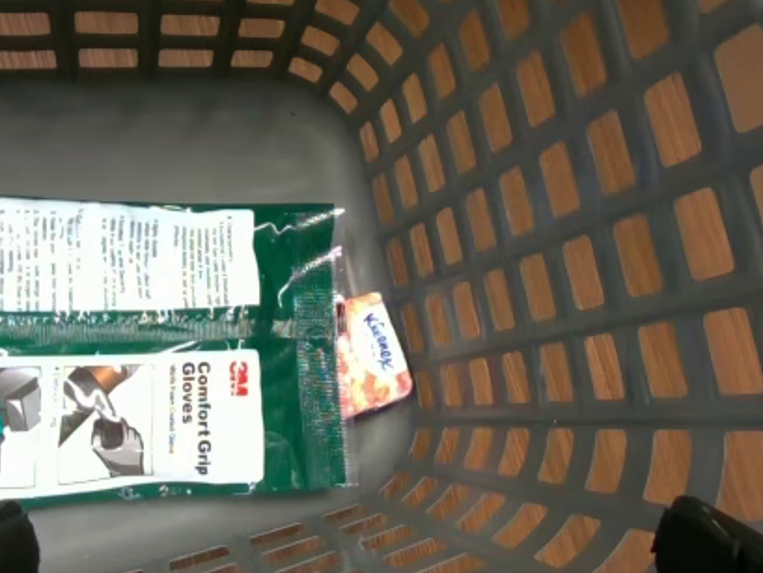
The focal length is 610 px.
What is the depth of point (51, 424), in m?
0.25
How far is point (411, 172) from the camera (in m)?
0.28
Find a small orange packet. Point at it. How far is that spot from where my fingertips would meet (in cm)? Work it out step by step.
Where the fingertips would meet: pixel (345, 535), depth ≈ 9.5 cm
Small orange packet: pixel (374, 353), depth ≈ 29.6 cm
Forward = object depth − fingertip depth = 29.6 − 9.5 = 20.1 cm
Right of the fingertips ≈ 1.2 cm
Down from the fingertips ≈ -1.8 cm
Total distance = √(forward² + right² + down²) = √(20.1² + 1.2² + (-1.8)²) = 20.2 cm
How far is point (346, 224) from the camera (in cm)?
31.3
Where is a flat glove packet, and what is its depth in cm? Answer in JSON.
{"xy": [13, 364], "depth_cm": 25.4}
